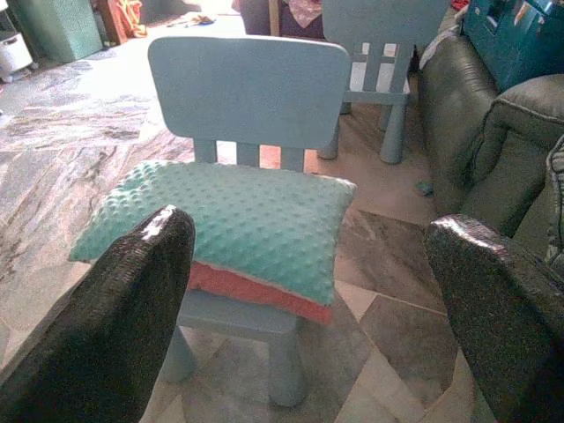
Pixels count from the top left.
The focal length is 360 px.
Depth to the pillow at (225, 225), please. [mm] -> 548 mm
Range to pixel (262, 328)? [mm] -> 613 mm
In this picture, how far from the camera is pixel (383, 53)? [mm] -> 1220 mm
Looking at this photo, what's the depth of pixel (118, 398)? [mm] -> 64 mm
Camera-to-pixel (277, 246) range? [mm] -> 531 mm
